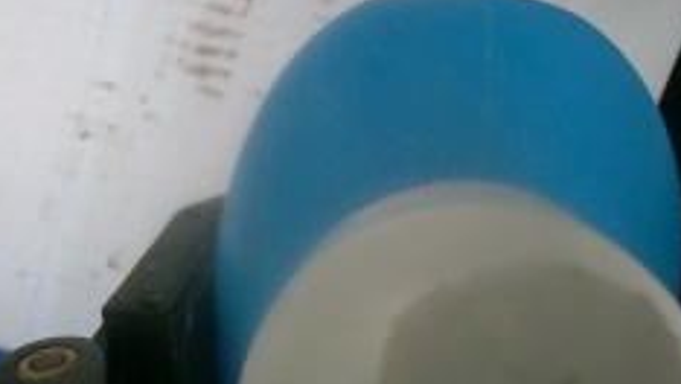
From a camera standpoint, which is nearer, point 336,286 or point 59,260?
point 336,286

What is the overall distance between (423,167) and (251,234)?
0.080 ft

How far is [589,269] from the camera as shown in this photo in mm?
55

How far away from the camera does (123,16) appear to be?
0.36m

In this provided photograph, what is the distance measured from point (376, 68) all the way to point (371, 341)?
3.8 cm

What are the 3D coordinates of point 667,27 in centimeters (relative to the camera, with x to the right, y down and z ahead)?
(18.8, -9.4, 35.8)

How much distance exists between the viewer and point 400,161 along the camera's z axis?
0.07 m

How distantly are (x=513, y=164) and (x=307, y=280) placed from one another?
0.093ft

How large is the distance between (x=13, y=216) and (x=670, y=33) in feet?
1.31

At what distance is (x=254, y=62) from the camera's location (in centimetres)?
35.8

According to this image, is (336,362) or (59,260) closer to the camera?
(336,362)

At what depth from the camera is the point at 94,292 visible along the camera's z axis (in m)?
0.38

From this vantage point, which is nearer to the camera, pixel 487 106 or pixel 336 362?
pixel 336 362

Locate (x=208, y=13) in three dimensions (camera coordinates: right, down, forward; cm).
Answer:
(-7.4, -10.0, 35.6)

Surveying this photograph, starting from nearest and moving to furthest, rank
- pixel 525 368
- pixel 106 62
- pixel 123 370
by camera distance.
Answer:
pixel 525 368 < pixel 123 370 < pixel 106 62

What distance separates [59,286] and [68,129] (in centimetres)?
9.4

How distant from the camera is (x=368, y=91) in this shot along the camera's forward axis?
0.08 meters

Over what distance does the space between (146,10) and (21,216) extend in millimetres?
143

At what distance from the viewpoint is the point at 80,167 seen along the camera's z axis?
1.218 feet

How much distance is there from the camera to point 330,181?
7.6 cm

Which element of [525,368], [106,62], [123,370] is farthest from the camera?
[106,62]

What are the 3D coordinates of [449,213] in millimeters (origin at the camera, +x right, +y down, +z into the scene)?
(10, 2, 59)

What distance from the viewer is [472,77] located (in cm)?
7.7
